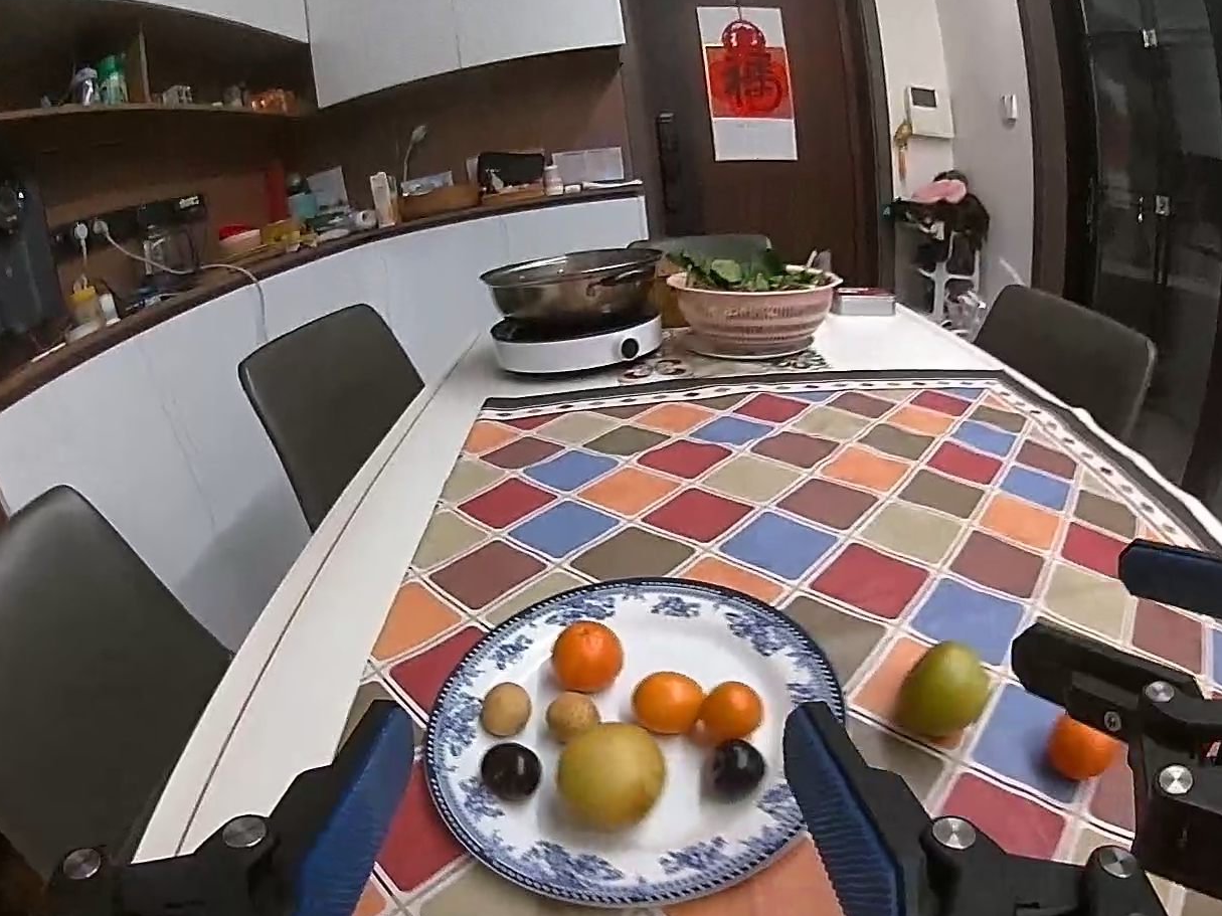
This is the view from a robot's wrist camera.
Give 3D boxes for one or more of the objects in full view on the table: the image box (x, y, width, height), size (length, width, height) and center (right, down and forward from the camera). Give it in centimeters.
- green pear: [557, 723, 109, 107], [4.3, 3.9, 4.6], [0.3, 14.4, 23.9] cm

